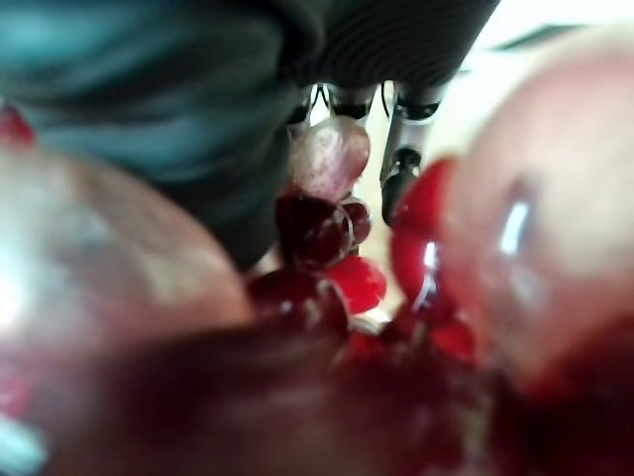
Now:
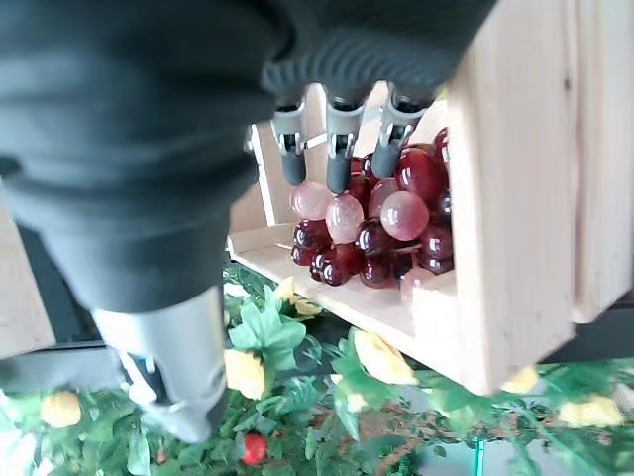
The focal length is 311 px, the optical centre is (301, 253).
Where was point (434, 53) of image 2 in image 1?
on the gripper
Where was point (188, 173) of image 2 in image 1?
on the gripper
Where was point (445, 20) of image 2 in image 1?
on the gripper
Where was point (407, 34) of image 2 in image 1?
on the gripper
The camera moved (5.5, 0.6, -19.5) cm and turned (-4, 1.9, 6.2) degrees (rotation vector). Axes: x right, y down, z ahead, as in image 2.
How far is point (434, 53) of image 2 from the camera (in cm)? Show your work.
Same point in image 1: it moves with the camera, so can't triangulate
Estimated depth ≈ 6.9 cm
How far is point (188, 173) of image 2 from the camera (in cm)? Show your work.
Same point in image 1: it moves with the camera, so can't triangulate
Estimated depth ≈ 6.0 cm
